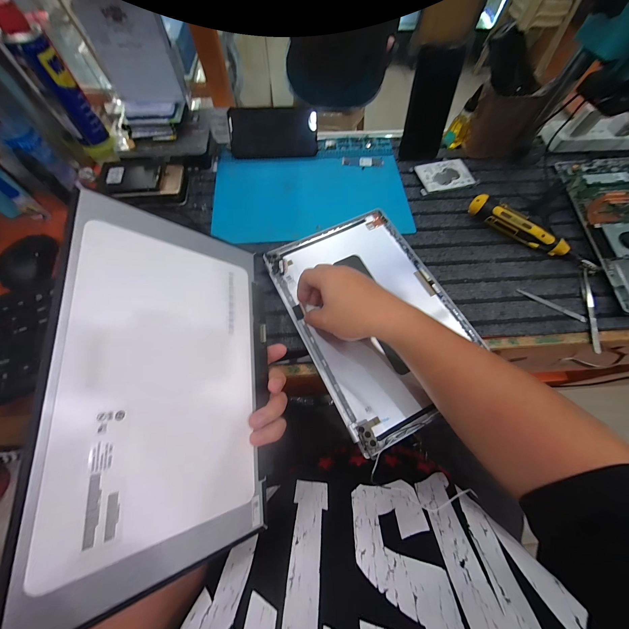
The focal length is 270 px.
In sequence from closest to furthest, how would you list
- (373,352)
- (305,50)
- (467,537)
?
1. (467,537)
2. (373,352)
3. (305,50)

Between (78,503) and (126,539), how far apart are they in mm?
44

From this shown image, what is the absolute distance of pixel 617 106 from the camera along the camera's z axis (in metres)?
0.39

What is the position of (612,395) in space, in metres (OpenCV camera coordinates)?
(1.470, 0.398, 1.318)

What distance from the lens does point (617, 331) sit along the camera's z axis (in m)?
0.39

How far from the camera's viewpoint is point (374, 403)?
1.145 feet

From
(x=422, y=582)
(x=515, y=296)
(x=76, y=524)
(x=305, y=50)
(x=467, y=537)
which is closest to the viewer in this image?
(x=76, y=524)

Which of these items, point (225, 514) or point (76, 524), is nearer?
point (76, 524)

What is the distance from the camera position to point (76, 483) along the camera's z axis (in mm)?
176

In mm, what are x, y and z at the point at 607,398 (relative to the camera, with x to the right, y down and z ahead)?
(1478, 423, 1348)

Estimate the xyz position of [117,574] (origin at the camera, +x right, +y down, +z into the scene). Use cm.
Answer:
(-13.5, 17.8, 18.3)

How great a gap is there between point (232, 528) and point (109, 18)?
0.63 m

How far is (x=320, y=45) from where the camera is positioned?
0.94 m

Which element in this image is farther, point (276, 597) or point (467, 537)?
point (467, 537)

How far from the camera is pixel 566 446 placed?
21.4cm

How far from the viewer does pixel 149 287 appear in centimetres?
24.3

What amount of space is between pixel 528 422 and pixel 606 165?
58.8 cm

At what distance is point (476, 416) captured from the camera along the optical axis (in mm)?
254

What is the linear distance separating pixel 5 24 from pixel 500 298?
2.465ft

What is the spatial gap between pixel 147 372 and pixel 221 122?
0.51m

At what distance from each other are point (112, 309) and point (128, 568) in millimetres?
187

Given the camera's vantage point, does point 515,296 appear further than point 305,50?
No

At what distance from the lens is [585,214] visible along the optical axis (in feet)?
1.49
